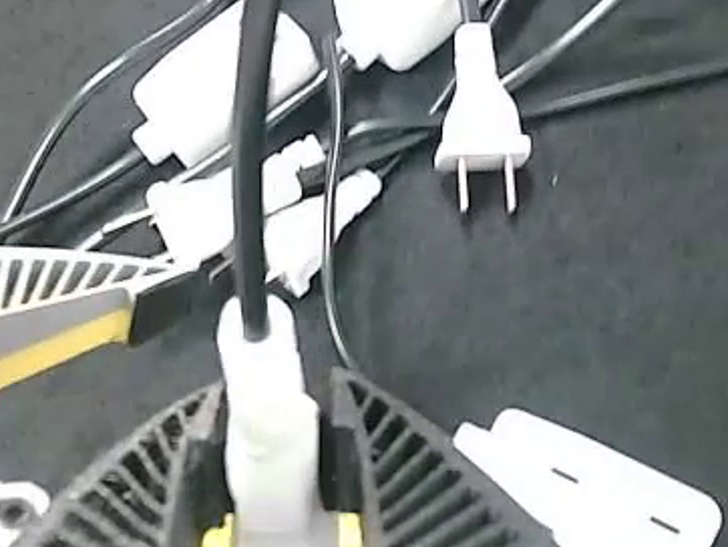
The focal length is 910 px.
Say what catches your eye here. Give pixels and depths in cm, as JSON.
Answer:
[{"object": "white two-prong plug", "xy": [270, 495], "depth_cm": 11.6}, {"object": "white outlet socket", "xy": [590, 517], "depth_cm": 19.1}]

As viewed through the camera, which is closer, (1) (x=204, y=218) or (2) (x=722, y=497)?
(2) (x=722, y=497)

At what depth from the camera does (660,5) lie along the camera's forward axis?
0.26 metres

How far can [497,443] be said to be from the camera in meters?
0.20

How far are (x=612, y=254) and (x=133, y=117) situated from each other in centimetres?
15.0

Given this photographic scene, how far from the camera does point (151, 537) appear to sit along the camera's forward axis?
0.10 meters

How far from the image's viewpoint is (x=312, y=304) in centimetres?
24.3

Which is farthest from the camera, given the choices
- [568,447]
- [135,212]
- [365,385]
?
[135,212]

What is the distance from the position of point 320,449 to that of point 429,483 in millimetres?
20

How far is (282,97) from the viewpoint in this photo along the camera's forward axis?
0.27m

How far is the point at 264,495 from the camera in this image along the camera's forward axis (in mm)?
116

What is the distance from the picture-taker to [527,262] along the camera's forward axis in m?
0.24

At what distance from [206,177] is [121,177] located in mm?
29

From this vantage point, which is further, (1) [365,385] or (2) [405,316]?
(2) [405,316]

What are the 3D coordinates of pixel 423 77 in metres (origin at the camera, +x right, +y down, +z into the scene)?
(0.017, -0.057, 0.267)

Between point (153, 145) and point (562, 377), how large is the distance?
134mm

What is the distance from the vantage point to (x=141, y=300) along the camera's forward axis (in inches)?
6.81

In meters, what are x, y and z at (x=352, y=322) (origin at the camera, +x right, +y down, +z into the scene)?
(-0.003, 0.013, 0.238)
